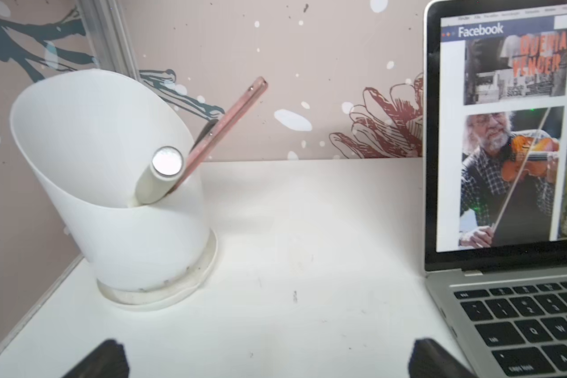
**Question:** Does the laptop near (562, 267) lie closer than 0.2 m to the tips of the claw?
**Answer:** no

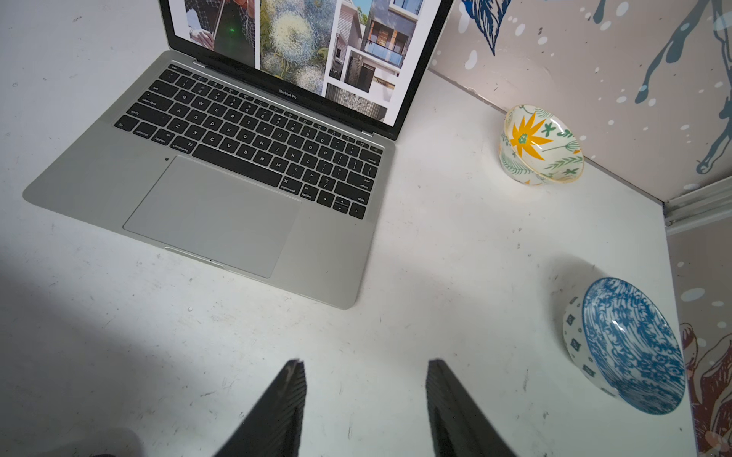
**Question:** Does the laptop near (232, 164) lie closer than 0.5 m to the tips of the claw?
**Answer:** yes

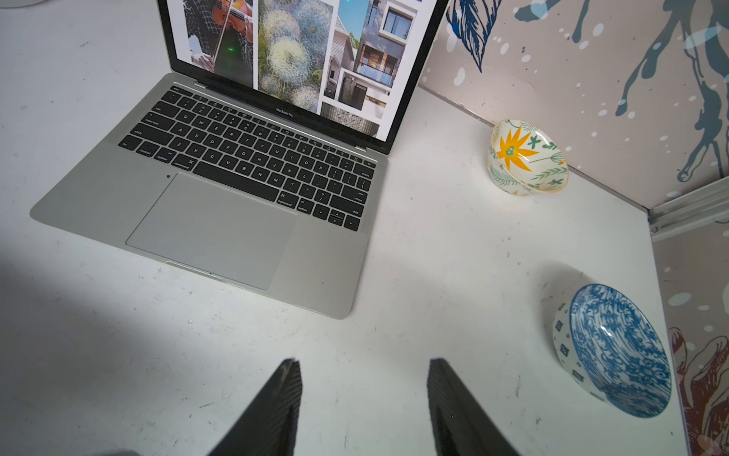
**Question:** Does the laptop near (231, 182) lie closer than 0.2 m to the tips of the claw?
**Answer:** no

